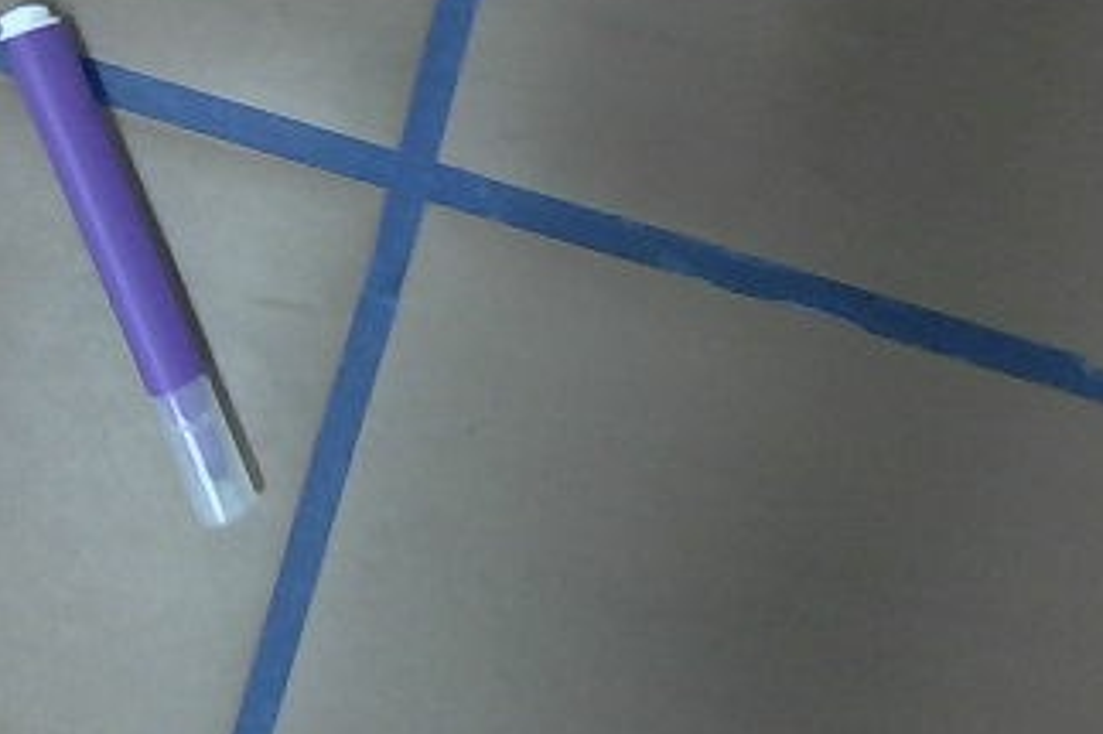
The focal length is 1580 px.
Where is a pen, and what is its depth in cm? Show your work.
Pixel: (42, 52)
Edges: (24, 8), (238, 518)
Span in the image = √((238 - 24)² + (518 - 8)²) = 553 px
Actual span ≈ 13.6 cm
Depth = focal length × actual span / span in the image = 1580 × 13.6 / 553 = 38.9 cm
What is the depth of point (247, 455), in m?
0.406
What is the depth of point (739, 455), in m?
0.409
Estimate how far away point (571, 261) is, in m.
0.400
